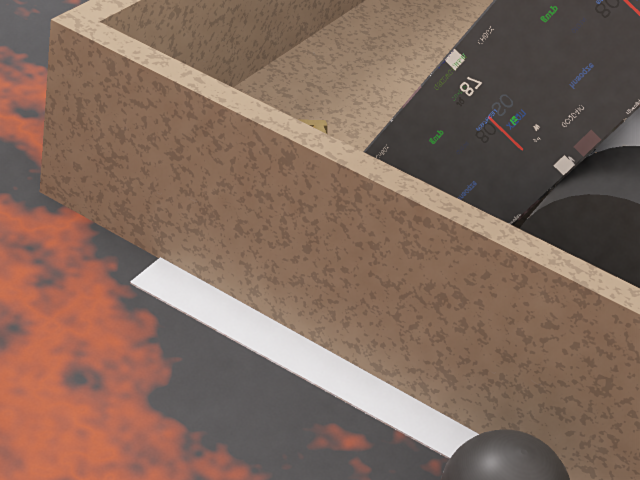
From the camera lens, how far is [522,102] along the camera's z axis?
1.416 feet

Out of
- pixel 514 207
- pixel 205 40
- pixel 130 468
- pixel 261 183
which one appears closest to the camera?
pixel 130 468

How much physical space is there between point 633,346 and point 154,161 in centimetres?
17.6

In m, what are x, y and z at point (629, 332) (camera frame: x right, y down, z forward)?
(0.092, 0.027, 0.375)

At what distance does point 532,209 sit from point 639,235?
0.388ft

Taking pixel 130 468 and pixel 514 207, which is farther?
pixel 514 207

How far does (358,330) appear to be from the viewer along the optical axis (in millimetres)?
431

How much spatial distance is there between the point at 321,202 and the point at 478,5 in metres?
0.295

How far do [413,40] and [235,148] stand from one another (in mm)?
231

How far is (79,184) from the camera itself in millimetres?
469

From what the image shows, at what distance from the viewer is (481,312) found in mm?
400

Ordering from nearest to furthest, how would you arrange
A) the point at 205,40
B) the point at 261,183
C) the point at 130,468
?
the point at 130,468 < the point at 261,183 < the point at 205,40

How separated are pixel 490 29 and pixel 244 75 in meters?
0.169

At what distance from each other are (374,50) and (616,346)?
0.891 feet

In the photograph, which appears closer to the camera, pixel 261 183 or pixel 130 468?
pixel 130 468

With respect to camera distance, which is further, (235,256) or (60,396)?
(235,256)

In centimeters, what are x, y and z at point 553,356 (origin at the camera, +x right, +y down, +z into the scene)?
(7.3, 3.6, 39.3)

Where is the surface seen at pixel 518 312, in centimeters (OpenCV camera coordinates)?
(6.2, 2.3, 39.2)

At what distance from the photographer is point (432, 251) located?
399mm

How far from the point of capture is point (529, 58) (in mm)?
423

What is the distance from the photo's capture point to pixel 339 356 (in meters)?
0.441

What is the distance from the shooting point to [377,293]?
16.49 inches

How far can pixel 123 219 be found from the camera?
466 millimetres
